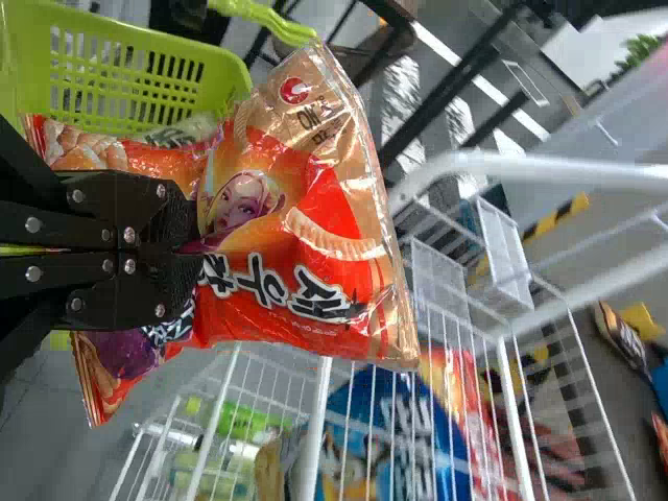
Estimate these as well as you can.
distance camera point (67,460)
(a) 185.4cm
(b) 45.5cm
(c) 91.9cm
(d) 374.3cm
c
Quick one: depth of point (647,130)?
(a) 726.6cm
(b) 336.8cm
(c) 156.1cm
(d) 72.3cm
c
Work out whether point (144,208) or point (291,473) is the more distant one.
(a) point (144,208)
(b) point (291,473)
b
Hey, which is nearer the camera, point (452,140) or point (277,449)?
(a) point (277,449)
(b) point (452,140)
a
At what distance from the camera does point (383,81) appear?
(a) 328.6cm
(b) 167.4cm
a
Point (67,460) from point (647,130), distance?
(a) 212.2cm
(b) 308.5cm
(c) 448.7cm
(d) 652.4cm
a
